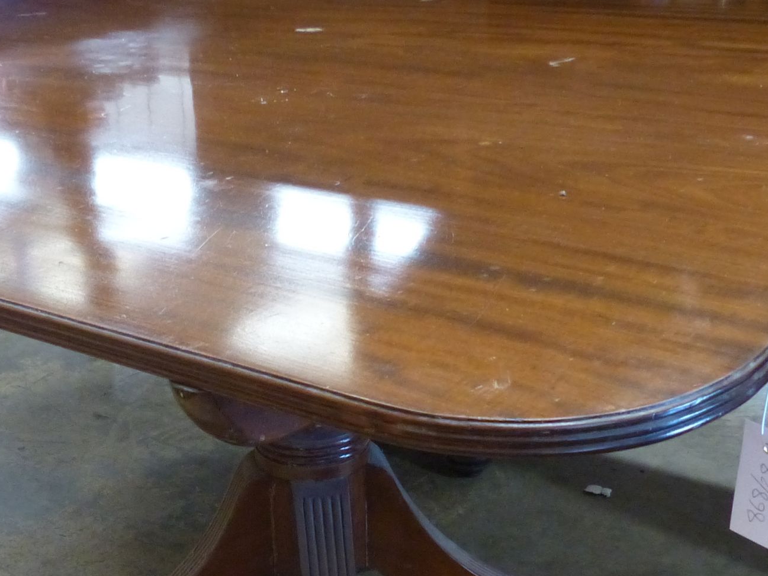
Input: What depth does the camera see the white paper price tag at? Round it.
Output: 1.6 m.
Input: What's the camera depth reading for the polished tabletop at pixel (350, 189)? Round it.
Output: 1.4 m.
